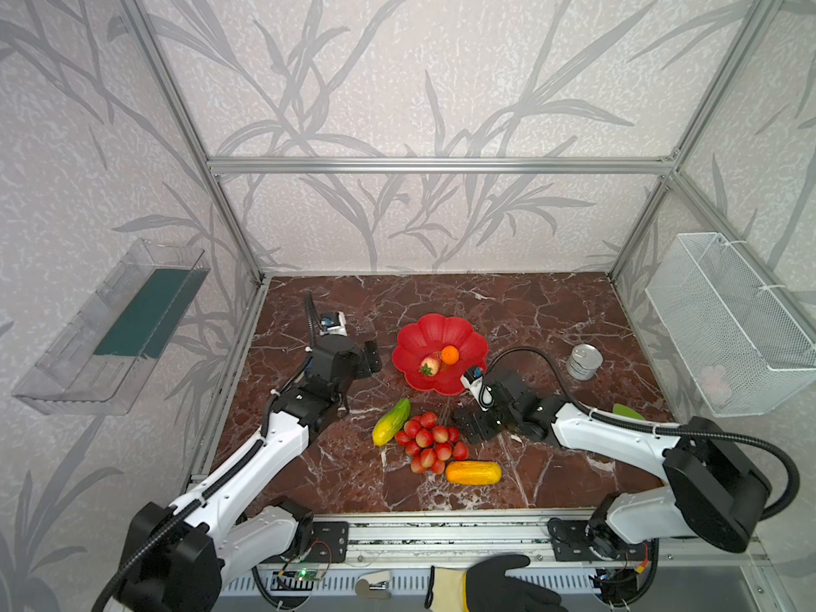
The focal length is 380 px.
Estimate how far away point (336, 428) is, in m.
0.91
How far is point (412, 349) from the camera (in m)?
1.04
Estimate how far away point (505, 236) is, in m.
1.18
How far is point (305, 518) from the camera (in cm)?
66.5
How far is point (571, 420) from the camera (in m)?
0.59
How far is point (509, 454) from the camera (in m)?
0.87
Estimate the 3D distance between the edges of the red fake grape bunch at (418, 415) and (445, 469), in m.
0.13
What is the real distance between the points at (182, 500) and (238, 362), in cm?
67.2
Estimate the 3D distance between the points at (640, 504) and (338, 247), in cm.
99.7
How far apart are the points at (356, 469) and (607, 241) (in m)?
1.00
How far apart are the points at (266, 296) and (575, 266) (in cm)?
102.2
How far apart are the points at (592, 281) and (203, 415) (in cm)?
121.3
